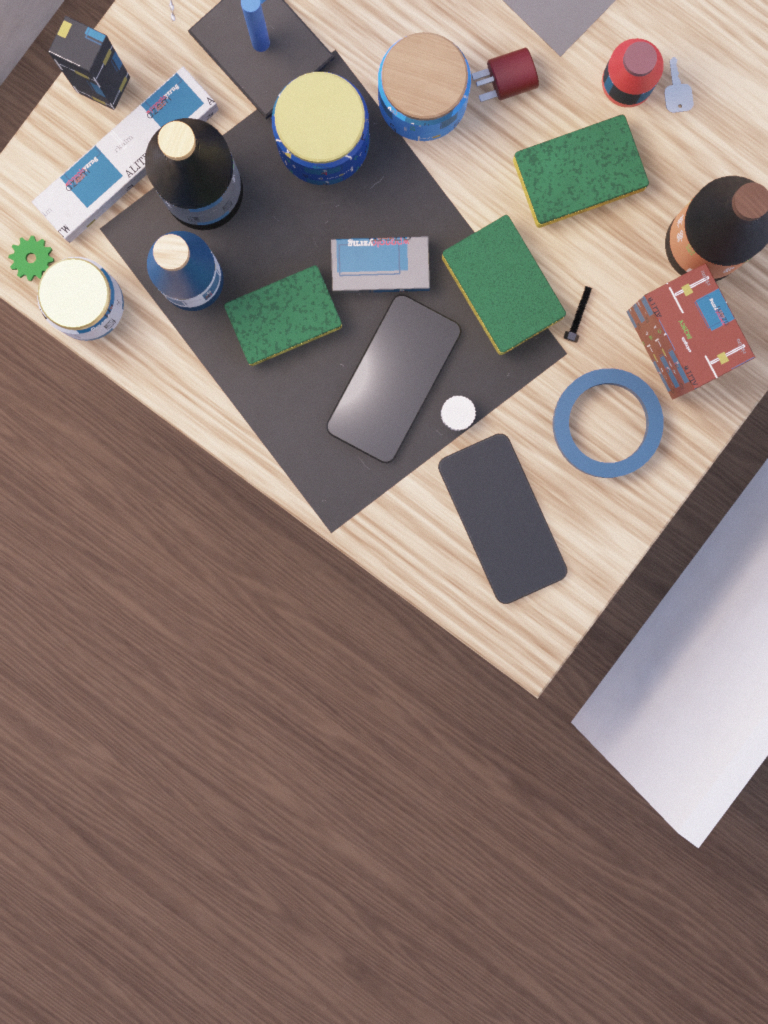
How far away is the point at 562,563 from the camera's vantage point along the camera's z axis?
7.454ft

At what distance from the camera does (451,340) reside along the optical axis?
2273mm

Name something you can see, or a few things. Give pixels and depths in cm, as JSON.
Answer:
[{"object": "bottle", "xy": [185, 270], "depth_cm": 209.0}]

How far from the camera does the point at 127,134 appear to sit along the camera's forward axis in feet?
7.37

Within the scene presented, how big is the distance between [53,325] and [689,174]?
2.049 ft

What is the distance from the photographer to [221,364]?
228.1 centimetres

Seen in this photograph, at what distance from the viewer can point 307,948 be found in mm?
2884

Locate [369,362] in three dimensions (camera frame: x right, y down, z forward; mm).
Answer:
(-14, -143, 2273)

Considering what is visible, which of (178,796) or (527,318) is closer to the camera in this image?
(527,318)

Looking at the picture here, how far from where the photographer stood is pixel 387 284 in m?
2.25

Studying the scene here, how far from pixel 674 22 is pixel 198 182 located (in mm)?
524

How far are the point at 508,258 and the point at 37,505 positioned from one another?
2.859 ft

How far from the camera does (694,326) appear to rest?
2117mm

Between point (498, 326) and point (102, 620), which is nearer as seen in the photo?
point (498, 326)

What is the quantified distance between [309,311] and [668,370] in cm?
34.3

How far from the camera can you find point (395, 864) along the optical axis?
288.5 cm

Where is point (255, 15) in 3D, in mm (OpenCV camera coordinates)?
(-114, -442, 2111)

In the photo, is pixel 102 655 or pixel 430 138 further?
pixel 102 655
